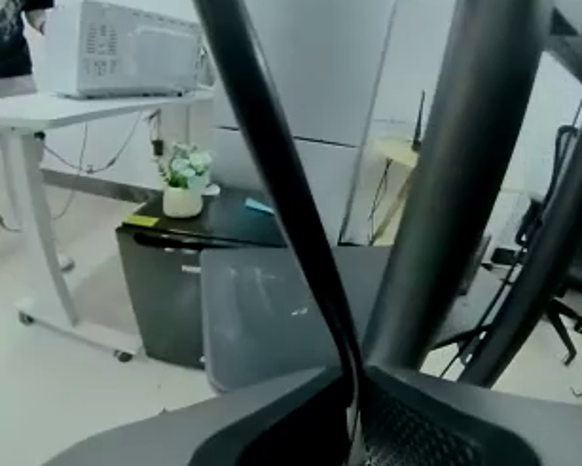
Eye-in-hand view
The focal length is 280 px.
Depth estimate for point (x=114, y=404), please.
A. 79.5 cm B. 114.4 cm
A. 79.5 cm
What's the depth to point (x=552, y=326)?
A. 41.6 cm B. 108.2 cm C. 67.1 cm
B. 108.2 cm
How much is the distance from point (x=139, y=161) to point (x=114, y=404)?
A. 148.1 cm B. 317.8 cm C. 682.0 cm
A. 148.1 cm
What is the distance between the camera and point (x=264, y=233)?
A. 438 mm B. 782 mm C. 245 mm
B. 782 mm
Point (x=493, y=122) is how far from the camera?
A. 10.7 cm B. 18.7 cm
A. 10.7 cm
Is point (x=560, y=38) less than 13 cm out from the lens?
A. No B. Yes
A. No
